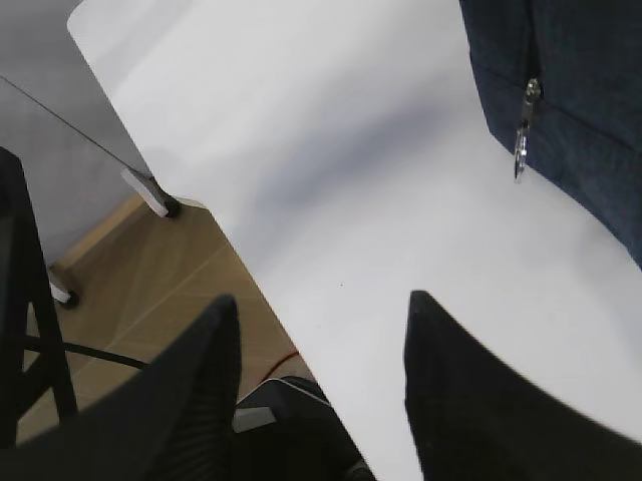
Are my finger tips less than 90 mm off from the bag at [576, 91]? (Y/N)
Answer:
N
